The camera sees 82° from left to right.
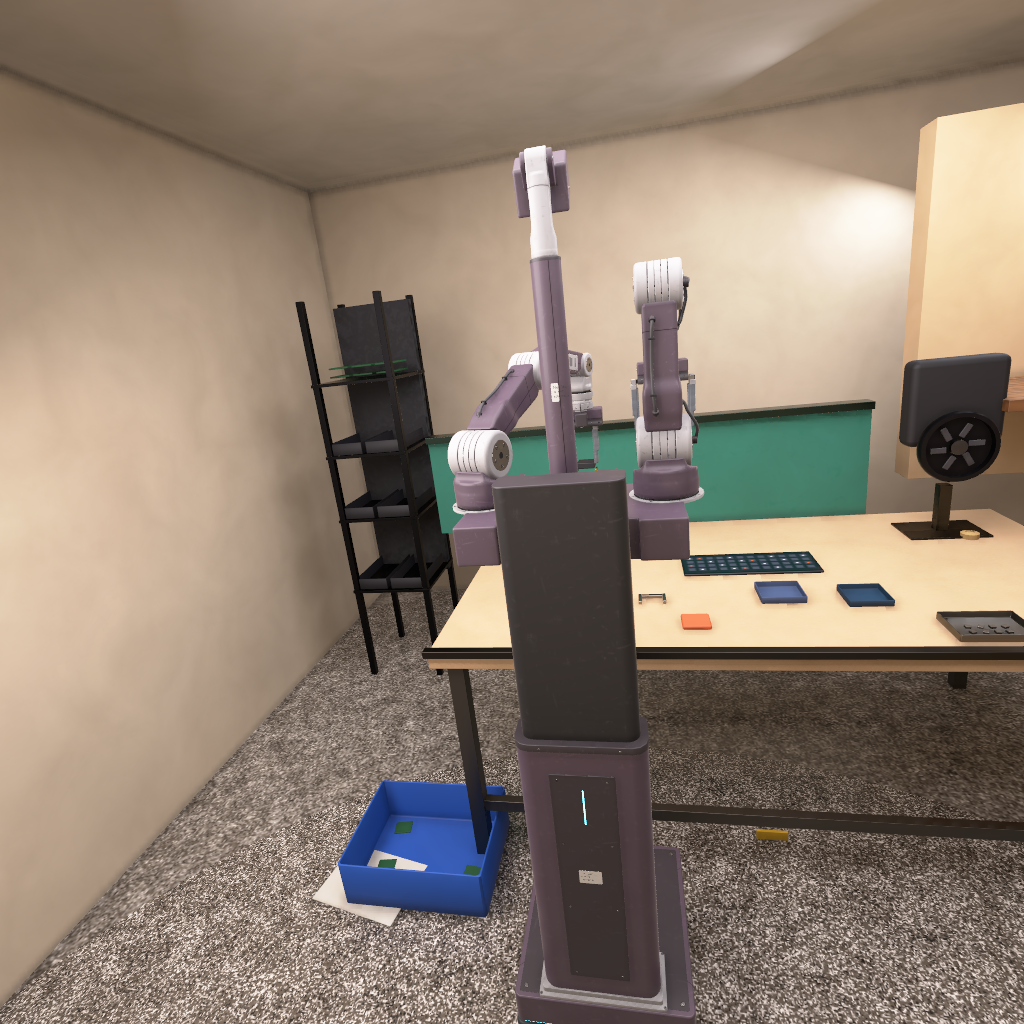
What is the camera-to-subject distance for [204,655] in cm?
249.0

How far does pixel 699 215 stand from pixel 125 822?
12.308 ft

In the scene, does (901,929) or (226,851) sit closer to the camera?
(901,929)

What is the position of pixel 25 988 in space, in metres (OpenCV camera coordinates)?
(-1.413, 1.384, 1.702)

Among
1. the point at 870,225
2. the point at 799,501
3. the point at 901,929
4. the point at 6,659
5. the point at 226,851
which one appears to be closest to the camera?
the point at 901,929

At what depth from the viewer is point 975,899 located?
1.64m

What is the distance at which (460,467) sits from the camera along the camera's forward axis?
1.21 m

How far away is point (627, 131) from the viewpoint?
10.049 feet

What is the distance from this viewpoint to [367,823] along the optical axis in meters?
1.99

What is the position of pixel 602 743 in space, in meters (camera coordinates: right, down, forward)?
(0.169, 0.432, 1.095)

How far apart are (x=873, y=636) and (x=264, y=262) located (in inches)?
123.90

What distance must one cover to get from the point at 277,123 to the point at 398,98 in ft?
1.76

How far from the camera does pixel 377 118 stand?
2.51m

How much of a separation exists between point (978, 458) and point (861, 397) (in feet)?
4.46

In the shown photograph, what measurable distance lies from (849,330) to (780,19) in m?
1.62

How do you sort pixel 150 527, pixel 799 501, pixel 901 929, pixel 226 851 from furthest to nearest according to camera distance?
pixel 799 501 > pixel 150 527 > pixel 226 851 > pixel 901 929

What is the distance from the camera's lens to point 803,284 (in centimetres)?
315.8

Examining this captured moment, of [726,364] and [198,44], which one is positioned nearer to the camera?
[198,44]

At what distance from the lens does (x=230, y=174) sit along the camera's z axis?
9.239ft

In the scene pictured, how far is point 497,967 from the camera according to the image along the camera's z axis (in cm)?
160.9

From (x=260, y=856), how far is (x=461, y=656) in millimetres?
1149

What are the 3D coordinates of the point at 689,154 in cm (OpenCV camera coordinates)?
(93.2, -187.7, 307.6)

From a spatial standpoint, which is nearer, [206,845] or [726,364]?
[206,845]
